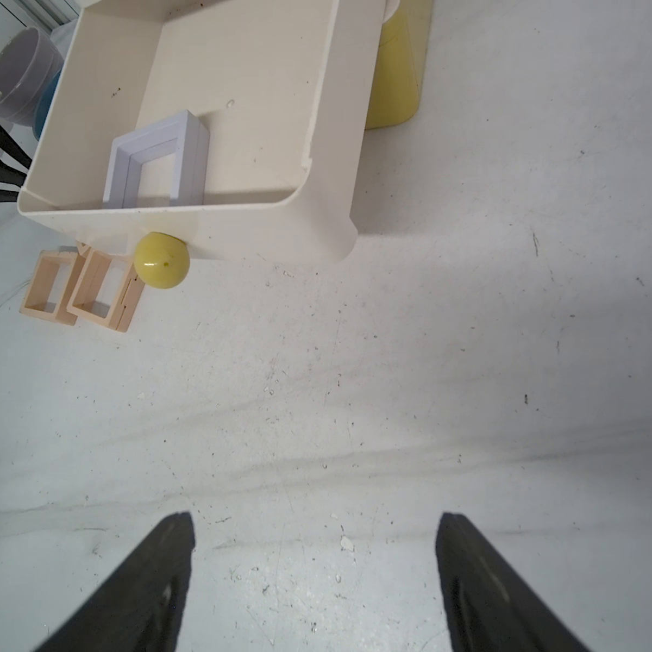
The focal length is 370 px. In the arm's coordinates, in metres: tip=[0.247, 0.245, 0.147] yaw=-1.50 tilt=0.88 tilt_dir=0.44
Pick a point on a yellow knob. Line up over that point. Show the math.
Yellow knob: at (163, 259)
Where the gripper would land: (407, 497)
Gap right in the image ~ -0.100 m
Gap up in the image ~ 0.109 m
Image right, in the arm's axes = (cos(yaw), sin(yaw)) = (cos(-1.50), sin(-1.50)) = (0.071, -0.997)
Image up, in the arm's axes = (-sin(yaw), cos(yaw)) = (0.997, 0.071)
Move = gap right * image right + gap up * image up = -0.100 * (0.071, -0.997) + 0.109 * (0.997, 0.071) = (0.102, 0.107) m
Target = tip + move = (0.247, 0.245) + (0.102, 0.107) = (0.349, 0.352) m
Distance to move = sqrt(0.102**2 + 0.107**2) = 0.148 m
Lined up before moving (within 0.02 m)? 0.148 >= 0.02, so no
